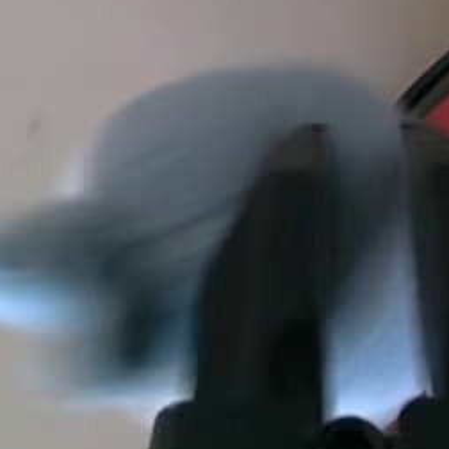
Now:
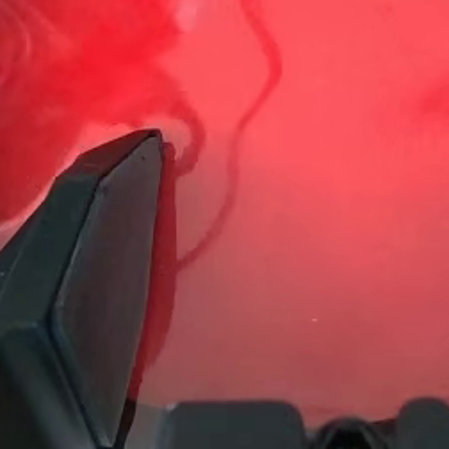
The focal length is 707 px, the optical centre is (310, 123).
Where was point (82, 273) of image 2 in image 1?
on the gripper
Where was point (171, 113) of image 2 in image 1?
out of view
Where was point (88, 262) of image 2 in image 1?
on the gripper
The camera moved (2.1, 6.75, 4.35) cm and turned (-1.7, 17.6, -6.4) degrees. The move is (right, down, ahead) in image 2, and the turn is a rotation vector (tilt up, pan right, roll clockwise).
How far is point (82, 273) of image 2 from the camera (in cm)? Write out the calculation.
Same point in image 1: it moves with the camera, so can't triangulate
Estimated depth ≈ 8.8 cm
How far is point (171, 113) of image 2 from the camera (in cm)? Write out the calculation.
Same point in image 1: out of view, so can't triangulate
Estimated depth ≈ 14.5 cm
